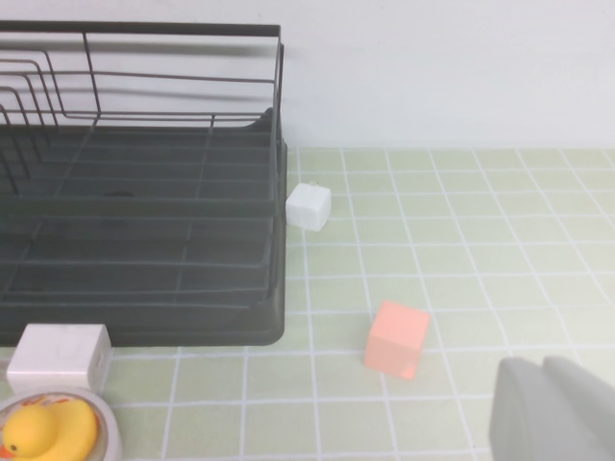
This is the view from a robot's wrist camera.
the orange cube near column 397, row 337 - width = 4 centimetres
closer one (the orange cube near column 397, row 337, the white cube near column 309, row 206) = the orange cube
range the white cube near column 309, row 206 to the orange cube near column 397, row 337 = 17 centimetres
